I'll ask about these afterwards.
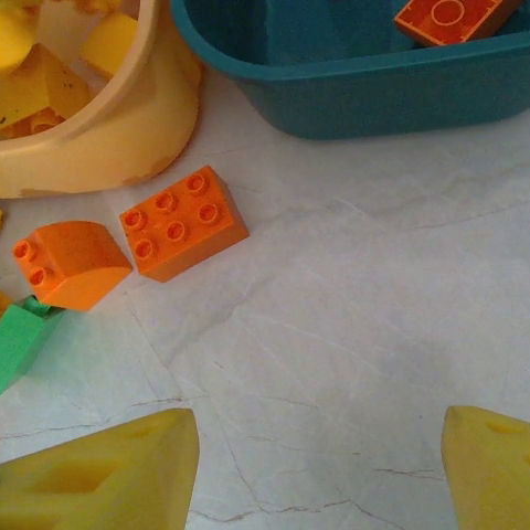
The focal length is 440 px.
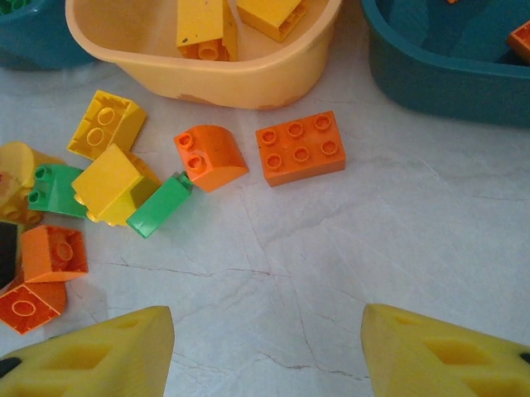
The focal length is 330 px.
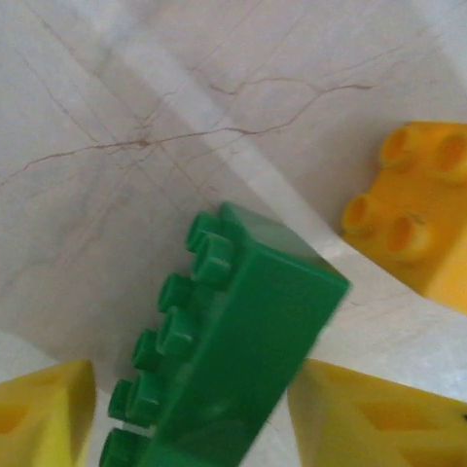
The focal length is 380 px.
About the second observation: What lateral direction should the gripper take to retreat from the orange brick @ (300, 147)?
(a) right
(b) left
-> b
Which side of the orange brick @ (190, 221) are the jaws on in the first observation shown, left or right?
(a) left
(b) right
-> b
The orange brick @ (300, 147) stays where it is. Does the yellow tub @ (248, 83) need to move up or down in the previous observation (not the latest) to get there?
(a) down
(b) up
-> a
